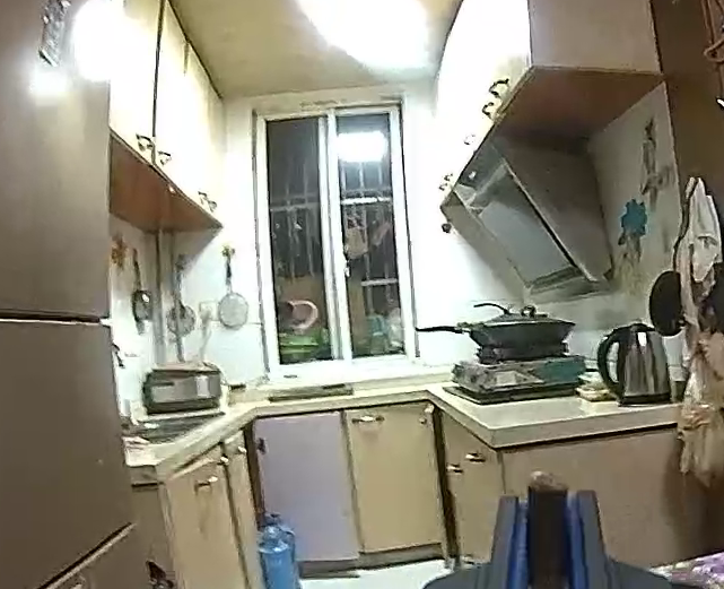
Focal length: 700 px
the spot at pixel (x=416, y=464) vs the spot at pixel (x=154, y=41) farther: the spot at pixel (x=416, y=464)
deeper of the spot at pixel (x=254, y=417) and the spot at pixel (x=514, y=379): the spot at pixel (x=254, y=417)
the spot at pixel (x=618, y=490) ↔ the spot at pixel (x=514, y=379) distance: 2 ft
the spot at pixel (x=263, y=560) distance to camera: 8 ft
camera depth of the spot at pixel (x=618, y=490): 5 ft
